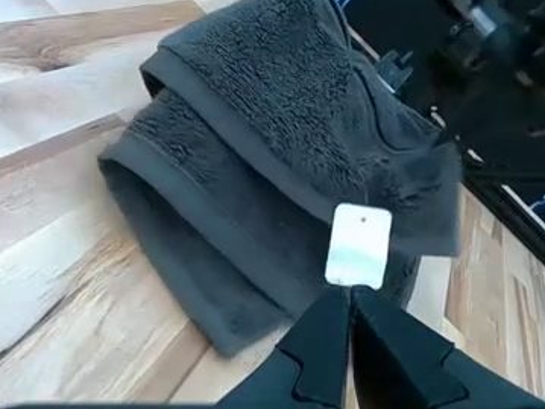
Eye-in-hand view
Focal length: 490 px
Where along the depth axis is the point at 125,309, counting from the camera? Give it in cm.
Around 25.8 centimeters.

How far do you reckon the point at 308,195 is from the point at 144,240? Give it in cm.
Roughly 10.4 centimeters in a straight line.

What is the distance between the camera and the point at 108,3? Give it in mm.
It's 440 millimeters away.

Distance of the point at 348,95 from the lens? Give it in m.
About 0.343 meters from the camera.

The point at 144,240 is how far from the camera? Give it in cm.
The point at 144,240 sits about 29.2 centimeters away.

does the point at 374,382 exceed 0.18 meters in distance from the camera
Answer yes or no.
no

